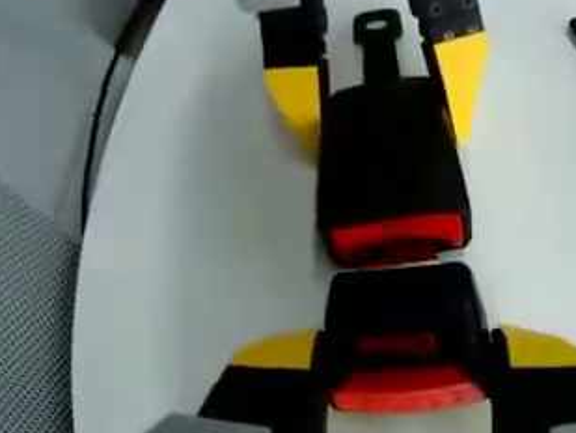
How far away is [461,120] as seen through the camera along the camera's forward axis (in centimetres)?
14.0

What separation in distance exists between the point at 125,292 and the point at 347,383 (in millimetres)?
125

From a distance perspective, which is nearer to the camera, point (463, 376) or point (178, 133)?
point (463, 376)

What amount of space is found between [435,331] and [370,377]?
0.075 ft

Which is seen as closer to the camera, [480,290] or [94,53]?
[480,290]

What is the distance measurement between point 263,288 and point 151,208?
0.267 feet

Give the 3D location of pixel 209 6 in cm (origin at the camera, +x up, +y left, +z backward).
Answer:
(16.3, 7.3, -28.4)

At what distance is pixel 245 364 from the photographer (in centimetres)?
9.6

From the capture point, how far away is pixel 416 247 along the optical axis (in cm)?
12.5

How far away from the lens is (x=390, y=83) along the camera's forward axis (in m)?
0.149

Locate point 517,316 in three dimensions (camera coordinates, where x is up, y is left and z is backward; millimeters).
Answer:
(-37, -76, -117)

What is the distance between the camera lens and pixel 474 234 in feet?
0.444

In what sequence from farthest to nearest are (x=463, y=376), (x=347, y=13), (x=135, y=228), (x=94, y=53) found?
1. (x=94, y=53)
2. (x=347, y=13)
3. (x=135, y=228)
4. (x=463, y=376)

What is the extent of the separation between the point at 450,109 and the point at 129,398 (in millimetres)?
188

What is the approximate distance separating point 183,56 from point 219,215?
139 mm

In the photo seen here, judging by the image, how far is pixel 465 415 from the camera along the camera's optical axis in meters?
0.110

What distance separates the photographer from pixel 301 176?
175 mm

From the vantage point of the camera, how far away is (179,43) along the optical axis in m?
0.269

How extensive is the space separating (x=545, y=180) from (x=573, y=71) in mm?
69

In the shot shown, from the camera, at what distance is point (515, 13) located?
0.175m

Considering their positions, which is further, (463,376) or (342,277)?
(342,277)

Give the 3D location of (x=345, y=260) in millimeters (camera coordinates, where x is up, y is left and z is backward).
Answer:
(-15, -20, -135)

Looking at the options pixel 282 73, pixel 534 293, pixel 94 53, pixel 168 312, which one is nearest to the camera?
pixel 534 293
